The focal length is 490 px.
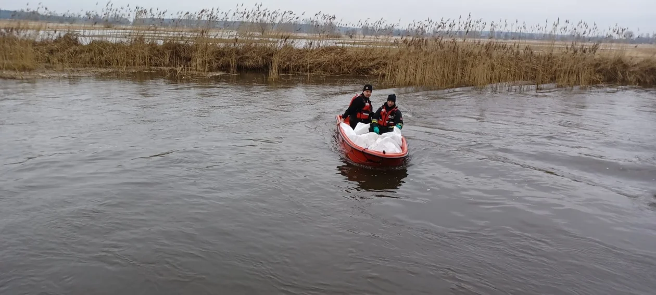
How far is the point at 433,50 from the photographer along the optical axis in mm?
19094

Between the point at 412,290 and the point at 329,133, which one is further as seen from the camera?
the point at 329,133

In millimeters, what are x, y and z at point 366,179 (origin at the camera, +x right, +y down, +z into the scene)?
(644, 527, 8195)

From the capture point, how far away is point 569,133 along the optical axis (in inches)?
474

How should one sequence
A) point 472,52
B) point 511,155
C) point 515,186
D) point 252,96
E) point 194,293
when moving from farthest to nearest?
1. point 472,52
2. point 252,96
3. point 511,155
4. point 515,186
5. point 194,293

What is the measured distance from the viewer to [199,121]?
473 inches

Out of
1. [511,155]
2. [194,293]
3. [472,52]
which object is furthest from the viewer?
[472,52]

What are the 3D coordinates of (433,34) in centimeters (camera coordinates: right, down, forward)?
(435, -466, 2034)

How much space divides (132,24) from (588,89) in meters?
18.6

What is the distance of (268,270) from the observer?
16.6 feet

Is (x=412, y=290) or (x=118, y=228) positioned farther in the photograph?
(x=118, y=228)

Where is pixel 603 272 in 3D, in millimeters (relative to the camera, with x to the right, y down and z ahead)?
(2940, 1341, 5273)

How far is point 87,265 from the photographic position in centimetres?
501

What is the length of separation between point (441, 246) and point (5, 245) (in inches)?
190

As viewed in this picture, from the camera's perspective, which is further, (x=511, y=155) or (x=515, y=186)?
(x=511, y=155)

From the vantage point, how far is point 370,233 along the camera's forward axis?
6055mm

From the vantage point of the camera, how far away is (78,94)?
14.8 metres

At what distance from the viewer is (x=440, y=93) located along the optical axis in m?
17.9

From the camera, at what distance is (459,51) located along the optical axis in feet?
62.8

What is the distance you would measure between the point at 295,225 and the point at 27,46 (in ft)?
56.9

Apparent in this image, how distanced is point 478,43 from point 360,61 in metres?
5.81

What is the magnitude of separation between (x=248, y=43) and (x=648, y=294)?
63.6 ft

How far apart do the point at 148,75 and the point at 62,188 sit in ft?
44.2
